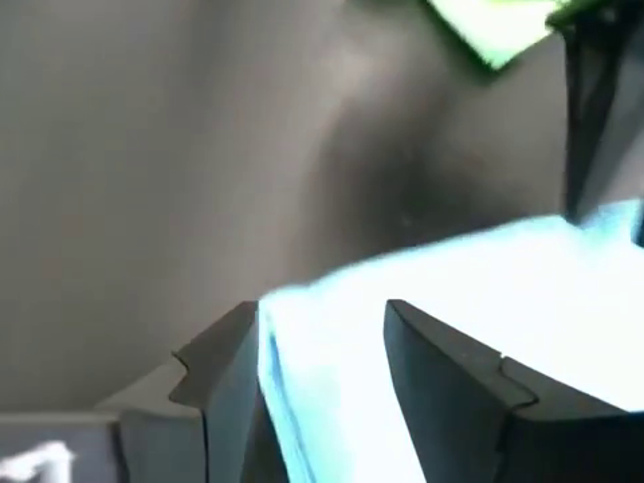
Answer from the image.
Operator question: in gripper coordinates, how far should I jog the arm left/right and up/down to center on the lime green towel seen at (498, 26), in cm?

You'd move 9.6cm to the right and 8.1cm up.

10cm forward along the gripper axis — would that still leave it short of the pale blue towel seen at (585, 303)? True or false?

false

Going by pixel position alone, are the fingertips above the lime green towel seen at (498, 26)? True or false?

False.

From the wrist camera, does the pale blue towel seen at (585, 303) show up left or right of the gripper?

The pale blue towel seen at (585, 303)? right.

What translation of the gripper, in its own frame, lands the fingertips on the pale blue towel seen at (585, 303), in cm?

Move the gripper 11.7cm to the right, 3.0cm down and 6.3cm forward.

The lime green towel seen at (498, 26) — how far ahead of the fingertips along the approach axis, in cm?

Roughly 13.8cm ahead of the tips.

